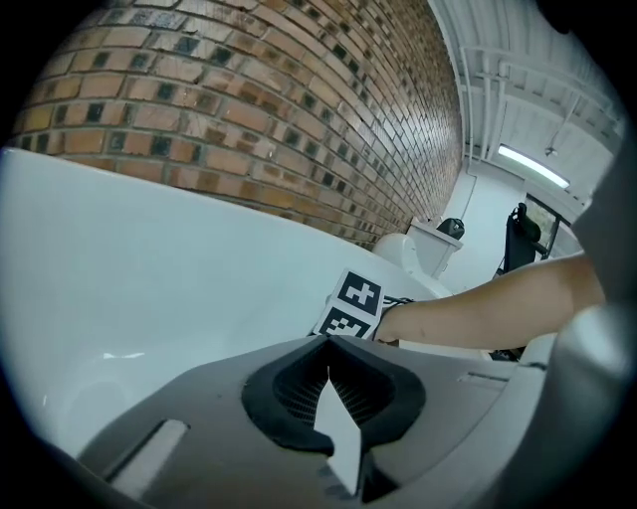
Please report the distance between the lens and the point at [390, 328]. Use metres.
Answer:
0.186 m
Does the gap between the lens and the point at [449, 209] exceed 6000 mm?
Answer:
No
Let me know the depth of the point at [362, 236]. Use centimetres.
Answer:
83.7 cm
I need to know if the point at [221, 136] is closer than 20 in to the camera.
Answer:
Yes
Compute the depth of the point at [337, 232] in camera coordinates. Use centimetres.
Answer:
68.2 cm
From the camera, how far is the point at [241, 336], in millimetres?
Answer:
393 mm
